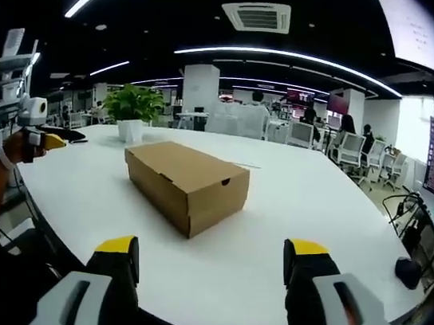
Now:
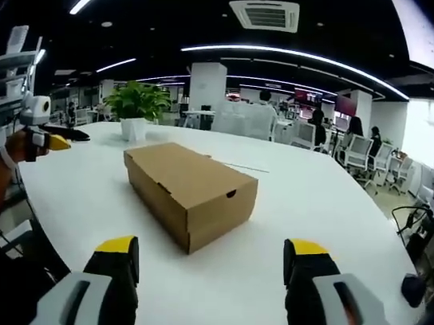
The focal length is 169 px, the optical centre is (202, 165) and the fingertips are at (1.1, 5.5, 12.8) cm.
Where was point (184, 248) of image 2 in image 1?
[184, 232]
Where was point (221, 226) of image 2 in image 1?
[216, 214]
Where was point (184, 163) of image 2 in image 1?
[182, 158]
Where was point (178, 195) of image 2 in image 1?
[179, 183]
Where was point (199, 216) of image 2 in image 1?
[197, 201]
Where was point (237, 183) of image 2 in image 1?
[231, 174]
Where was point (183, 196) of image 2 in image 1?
[183, 183]
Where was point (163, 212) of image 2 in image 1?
[164, 200]
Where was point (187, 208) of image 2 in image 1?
[188, 192]
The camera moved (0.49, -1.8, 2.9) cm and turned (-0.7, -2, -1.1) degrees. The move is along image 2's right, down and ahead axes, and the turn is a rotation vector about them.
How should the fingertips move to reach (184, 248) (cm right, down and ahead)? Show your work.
In image 1: (184, 232)
Lens distortion: too large to triangulate
Depth ~ 24.1 cm
Right of the camera ~ -2.8 cm
Down from the camera ~ 12.9 cm
From the fingertips = (right, down, depth) - fingertips = (-2.8, 12.9, 24.1) - (1.1, 5.5, 12.8) = (-3.9, 7.4, 11.3) cm
Between the fingers? no
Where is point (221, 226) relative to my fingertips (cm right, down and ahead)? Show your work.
In image 1: (216, 214)
Lens distortion: too large to triangulate
Depth ~ 26.5 cm
Right of the camera ~ 3.1 cm
Down from the camera ~ 10.1 cm
From the fingertips = (right, down, depth) - fingertips = (3.1, 10.1, 26.5) - (1.1, 5.5, 12.8) = (2.0, 4.6, 13.7) cm
Between the fingers? no
